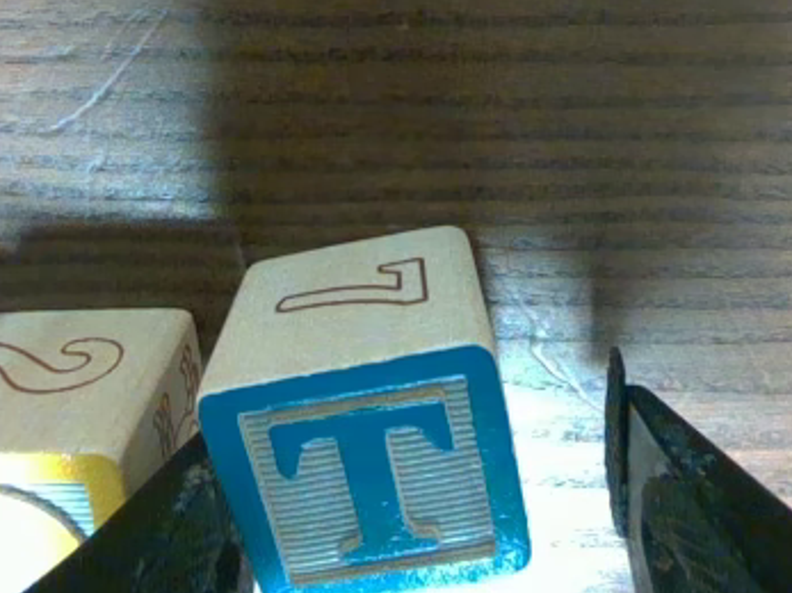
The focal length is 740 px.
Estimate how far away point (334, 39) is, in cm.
9.0
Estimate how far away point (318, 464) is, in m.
0.08
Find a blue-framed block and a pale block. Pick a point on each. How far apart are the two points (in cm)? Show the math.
Blue-framed block: at (364, 450), depth: about 7.7 cm
Pale block: at (49, 418), depth: about 8.0 cm
Gap across the image: about 3.5 cm
Depth gap = 8.0 - 7.7 = 0.3 cm
Distance = sqrt(gap across the image^2 + depth gap^2) = sqrt(3.5^2 + 0.3^2) = 3.5 cm
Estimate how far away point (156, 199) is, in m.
0.10
